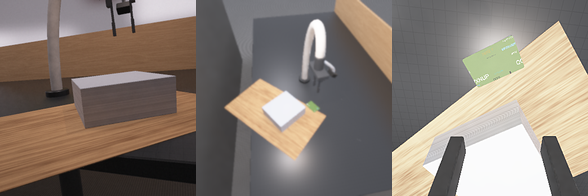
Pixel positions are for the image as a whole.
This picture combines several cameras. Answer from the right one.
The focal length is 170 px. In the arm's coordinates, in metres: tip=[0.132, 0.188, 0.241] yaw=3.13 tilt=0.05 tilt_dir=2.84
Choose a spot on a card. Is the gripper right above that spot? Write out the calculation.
Card: at (494, 62)
Spot straight below the gripper: (497, 62)
Gap right in the image ≈ -0.004 m
Gap up in the image ≈ 0.001 m
Image right, in the arm's axes = (cos(yaw), sin(yaw)) = (cos(3.13), sin(3.13)) = (-1.000, 0.012)
Image up, in the arm's axes = (-sin(yaw), cos(yaw)) = (-0.012, -1.000)
Move = gap right · image right + gap up · image up = -0.004 · (-1.000, 0.012) + 0.001 · (-0.012, -1.000) = (0.004, -0.001) m
New position = tip + move = (0.132, 0.188) + (0.004, -0.001) = (0.136, 0.187) m
Length of the move = √(0.004² + (-0.001)²) = 0.004 m
Lined up (within 0.02 m)? 0.004 < 0.02, so yes
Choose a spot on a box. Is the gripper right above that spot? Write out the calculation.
Box: at (496, 161)
Spot straight below the gripper: (497, 62)
Gap right in the image ≈ -0.006 m
Gap up in the image ≈ -0.146 m
Image right, in the arm's axes = (cos(yaw), sin(yaw)) = (cos(3.13), sin(3.13)) = (-1.000, 0.012)
Image up, in the arm's axes = (-sin(yaw), cos(yaw)) = (-0.012, -1.000)
Move = gap right · image right + gap up · image up = -0.006 · (-1.000, 0.012) + (-0.146) · (-0.012, -1.000) = (0.008, 0.146) m
New position = tip + move = (0.132, 0.188) + (0.008, 0.146) = (0.140, 0.334) m
Length of the move = √(0.008² + 0.146²) = 0.146 m
Lined up (within 0.02 m)? 0.146 ≥ 0.02, so no
